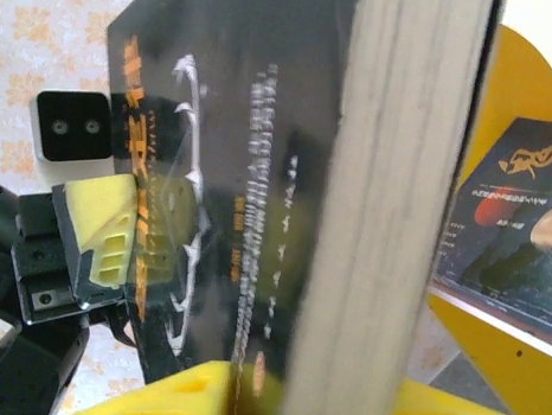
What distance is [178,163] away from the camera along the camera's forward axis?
138 mm

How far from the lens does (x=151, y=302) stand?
17.9 cm

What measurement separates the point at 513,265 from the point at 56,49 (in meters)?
0.66

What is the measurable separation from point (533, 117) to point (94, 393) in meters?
0.72

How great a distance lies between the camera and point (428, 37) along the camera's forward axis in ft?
0.17

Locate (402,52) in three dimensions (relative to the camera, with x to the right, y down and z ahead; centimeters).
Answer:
(1.4, -1.8, 5.2)

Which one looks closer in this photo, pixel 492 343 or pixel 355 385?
pixel 355 385

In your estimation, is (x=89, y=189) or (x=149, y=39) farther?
(x=89, y=189)

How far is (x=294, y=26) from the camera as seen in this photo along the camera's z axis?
68 millimetres

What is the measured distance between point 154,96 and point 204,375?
0.12m

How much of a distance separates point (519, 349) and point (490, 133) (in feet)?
0.61

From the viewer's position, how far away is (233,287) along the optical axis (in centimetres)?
9.3

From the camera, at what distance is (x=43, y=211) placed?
253mm

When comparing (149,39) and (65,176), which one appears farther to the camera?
(65,176)

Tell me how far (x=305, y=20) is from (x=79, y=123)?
24.3 cm

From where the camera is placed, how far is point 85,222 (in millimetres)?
207

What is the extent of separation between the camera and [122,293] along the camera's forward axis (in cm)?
24.2

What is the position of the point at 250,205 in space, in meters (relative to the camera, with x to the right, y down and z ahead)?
(-0.005, 0.000, 0.084)

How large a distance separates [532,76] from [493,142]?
2.43 inches

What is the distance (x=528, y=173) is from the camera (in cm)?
30.6

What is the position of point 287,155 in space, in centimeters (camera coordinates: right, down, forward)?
(0.2, -0.8, 6.9)

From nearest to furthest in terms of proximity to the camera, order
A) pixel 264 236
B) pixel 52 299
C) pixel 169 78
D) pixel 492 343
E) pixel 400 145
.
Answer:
pixel 400 145 → pixel 264 236 → pixel 169 78 → pixel 52 299 → pixel 492 343

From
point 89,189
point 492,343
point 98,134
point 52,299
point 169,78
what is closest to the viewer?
point 169,78
